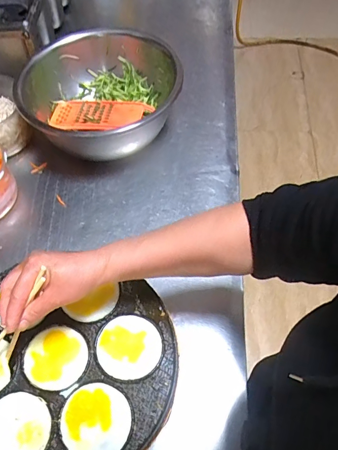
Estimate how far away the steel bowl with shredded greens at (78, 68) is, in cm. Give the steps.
Edge pixels: (13, 87), (181, 87)
Real size: about 35.4 cm
Size in pixels = 181 - 13 = 168 px
Focal length: about 360 px
Depth = focal length * real size / size in pixels = 360 * 35.4 / 168 = 75.9 cm
